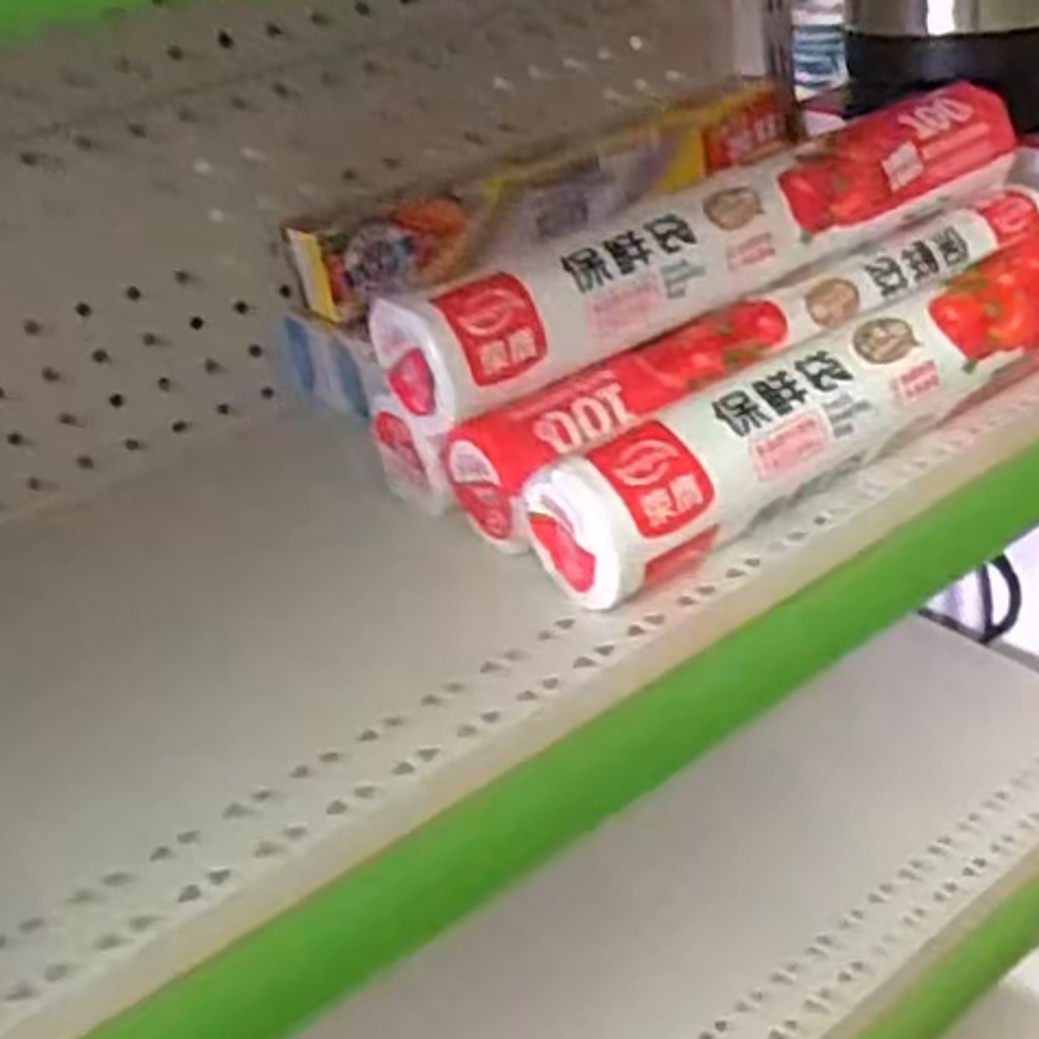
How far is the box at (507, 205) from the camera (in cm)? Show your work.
Endpoints: (295, 282), (788, 125)
Physical span ~ 29.0 cm
Span in pixels = sqrt((788 - 295)**2 + (282 - 125)**2) = 517 px
Focal length ~ 1310 px
Distance = focal length * physical span / span in pixels = 1310 * 29.0 / 517 = 73.5 cm
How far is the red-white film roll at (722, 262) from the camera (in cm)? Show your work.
Endpoints: (380, 376), (1016, 136)
Physical span ~ 31.2 cm
Span in pixels = sqrt((1016 - 380)**2 + (376 - 136)**2) = 680 px
Distance = focal length * physical span / span in pixels = 1310 * 31.2 / 680 = 60.1 cm
